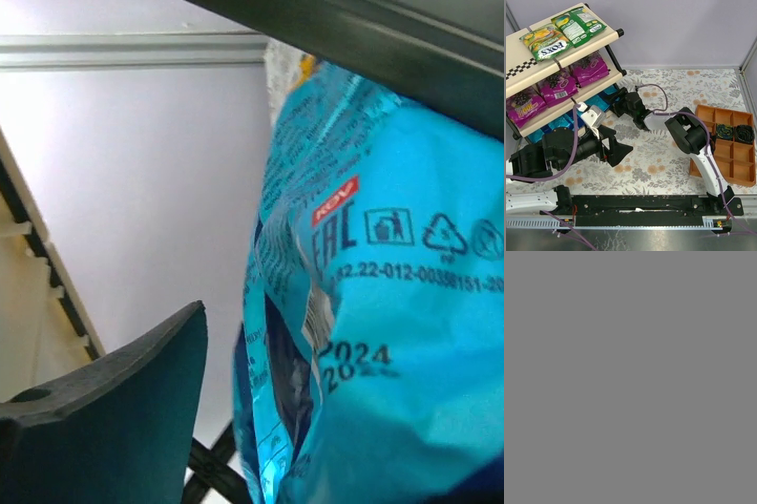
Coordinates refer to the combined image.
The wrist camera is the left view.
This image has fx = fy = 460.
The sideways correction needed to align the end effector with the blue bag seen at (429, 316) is 2.1 cm right.
